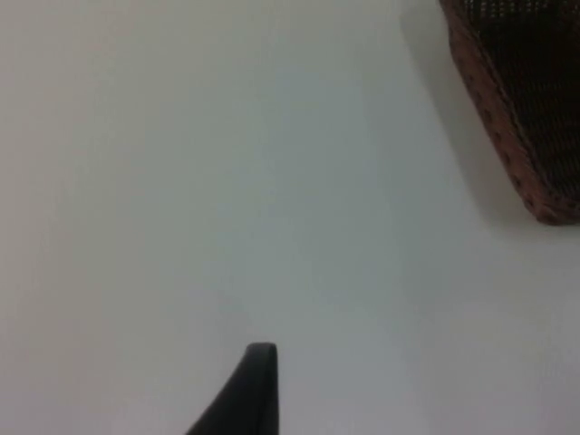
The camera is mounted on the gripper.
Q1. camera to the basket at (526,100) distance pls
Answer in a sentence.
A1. In camera coordinates, the basket at (526,100) has a depth of 55.1 cm.

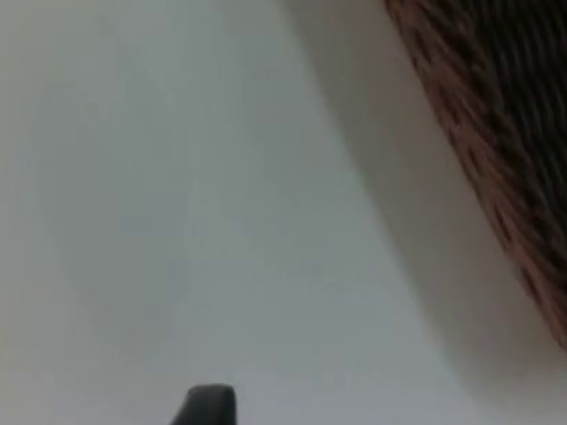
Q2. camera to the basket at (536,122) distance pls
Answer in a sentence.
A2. In camera coordinates, the basket at (536,122) has a depth of 34.7 cm.

